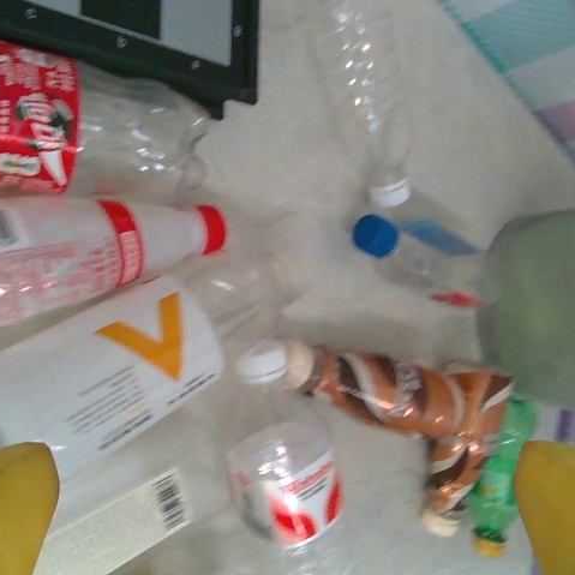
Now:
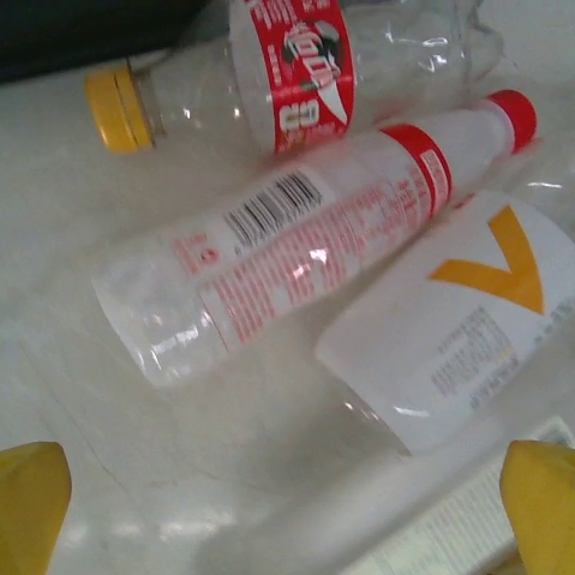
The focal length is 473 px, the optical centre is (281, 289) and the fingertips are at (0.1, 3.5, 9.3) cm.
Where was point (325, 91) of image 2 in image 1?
[49, 154]
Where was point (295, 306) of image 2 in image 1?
out of view
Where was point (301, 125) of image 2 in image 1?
[19, 173]
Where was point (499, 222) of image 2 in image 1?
[165, 303]
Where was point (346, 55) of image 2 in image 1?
[73, 134]
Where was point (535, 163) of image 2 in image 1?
[214, 267]
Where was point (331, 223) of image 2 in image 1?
[18, 264]
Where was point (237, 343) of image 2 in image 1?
out of view
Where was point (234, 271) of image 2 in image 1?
out of view
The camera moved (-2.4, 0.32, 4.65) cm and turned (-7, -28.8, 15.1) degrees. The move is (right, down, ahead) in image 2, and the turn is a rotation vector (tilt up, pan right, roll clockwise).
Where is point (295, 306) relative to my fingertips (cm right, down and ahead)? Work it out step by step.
In image 1: out of view, so can't triangulate
Depth ≈ 18.2 cm
Right of the camera = (x − centre x) × depth ÷ focal length = (295 − 281) × 18.2 ÷ 473 = 0.5 cm
Down from the camera = (y − centre y) × depth ÷ focal length = (306 − 289) × 18.2 ÷ 473 = 0.7 cm
Offset = (right, down, depth) − fingertips = (0.5, 0.7, 18.2) − (0.1, 3.5, 9.3) = (0.4, -2.8, 8.9) cm
Would closing now pinch that exact spot? no
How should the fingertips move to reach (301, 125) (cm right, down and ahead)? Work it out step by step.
In image 1: (19, 173)
Lens distortion: too large to triangulate
Depth ≈ 17.6 cm
Right of the camera = (x − centre x) × depth ÷ focal length = (301 − 281) × 17.6 ÷ 473 = 0.7 cm
Down from the camera = (y − centre y) × depth ÷ focal length = (125 − 289) × 17.6 ÷ 473 = -6.1 cm
Offset = (right, down, depth) − fingertips = (0.7, -6.1, 17.6) − (0.1, 3.5, 9.3) = (0.6, -9.6, 8.3) cm
Would closing now pinch that exact spot? no
